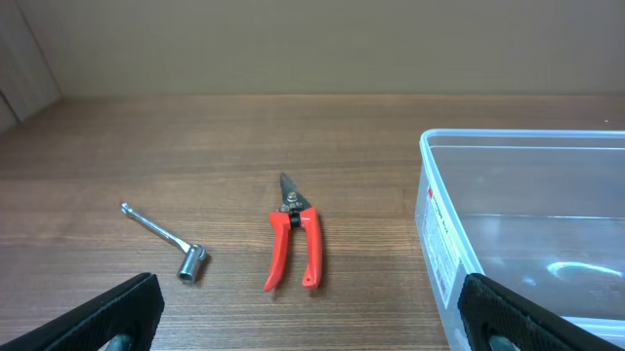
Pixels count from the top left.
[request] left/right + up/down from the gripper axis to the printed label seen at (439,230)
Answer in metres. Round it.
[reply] Right 0.09 m and down 0.06 m
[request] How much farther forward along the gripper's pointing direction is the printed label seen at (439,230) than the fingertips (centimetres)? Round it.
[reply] 11 cm
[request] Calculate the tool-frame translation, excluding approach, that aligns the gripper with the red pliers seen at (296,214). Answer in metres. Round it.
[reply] Left 0.02 m and down 0.11 m
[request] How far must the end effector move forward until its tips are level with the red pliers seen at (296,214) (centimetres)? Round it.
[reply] 22 cm
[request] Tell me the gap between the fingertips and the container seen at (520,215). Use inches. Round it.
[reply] 13 in
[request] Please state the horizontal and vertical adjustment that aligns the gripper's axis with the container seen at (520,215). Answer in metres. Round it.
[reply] Right 0.22 m and down 0.11 m
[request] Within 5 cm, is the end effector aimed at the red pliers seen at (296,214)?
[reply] Nope
